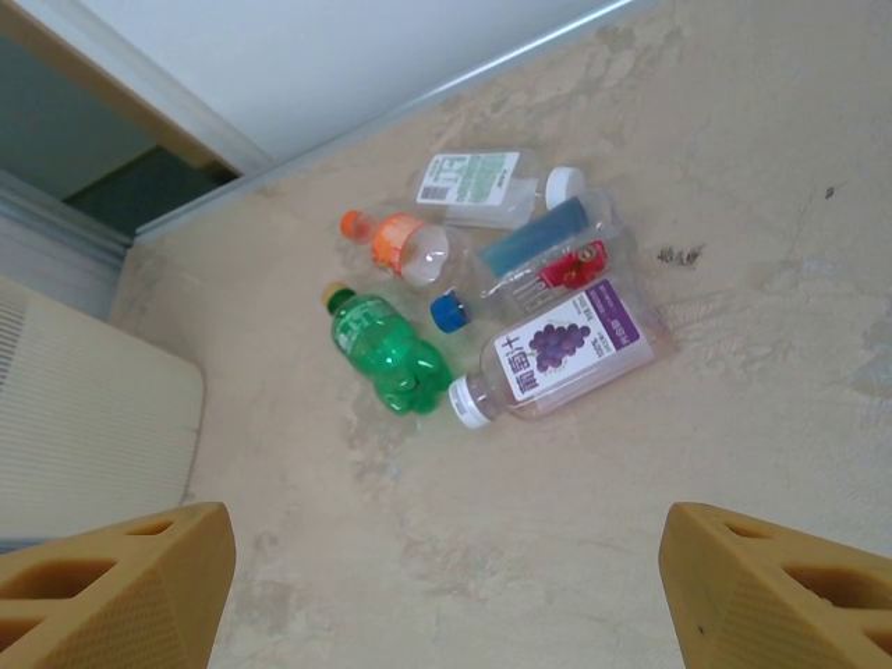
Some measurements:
Please check if the green bottle seen at <407, 370>'s width goes beyond 12 centimetres. No
Please check if the grape juice bottle seen at <602, 331>'s width goes beyond 3 centimetres. Yes
Tell me the distance from the viewpoint to the white cap seen at <565, 184>. I need it in cm. Reply in plain English. Its depth is about 42.8 centimetres.
So how long's the grape juice bottle seen at <602, 331> (cm)? Reply in plain English. 15.2 centimetres or so.
How far from the grape juice bottle seen at <602, 331> is the white cap seen at <565, 184> (cm)? Reply in plain English. Estimated: 13.1 centimetres.
